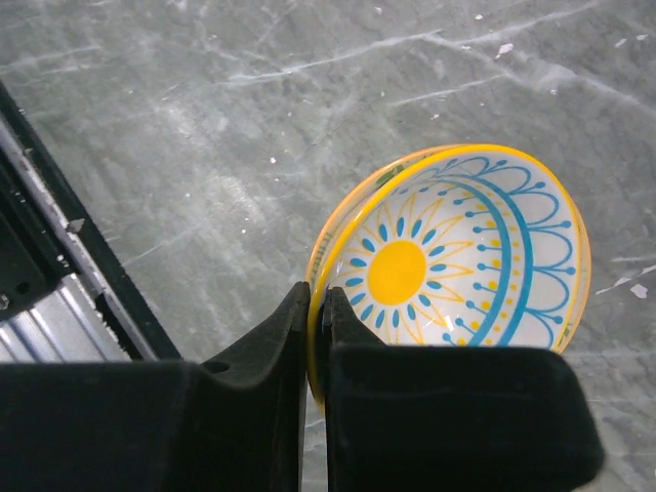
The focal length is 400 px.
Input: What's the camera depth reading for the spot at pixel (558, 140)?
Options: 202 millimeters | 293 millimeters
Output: 202 millimeters
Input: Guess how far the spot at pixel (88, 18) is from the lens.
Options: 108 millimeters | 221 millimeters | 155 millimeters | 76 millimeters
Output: 221 millimeters
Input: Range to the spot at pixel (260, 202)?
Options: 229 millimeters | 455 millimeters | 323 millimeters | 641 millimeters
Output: 229 millimeters
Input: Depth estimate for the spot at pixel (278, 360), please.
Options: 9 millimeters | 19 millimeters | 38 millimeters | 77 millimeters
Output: 77 millimeters
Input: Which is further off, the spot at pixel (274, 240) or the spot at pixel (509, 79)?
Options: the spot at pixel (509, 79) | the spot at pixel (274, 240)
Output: the spot at pixel (274, 240)
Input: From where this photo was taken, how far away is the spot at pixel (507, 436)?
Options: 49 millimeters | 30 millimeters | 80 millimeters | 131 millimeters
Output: 30 millimeters
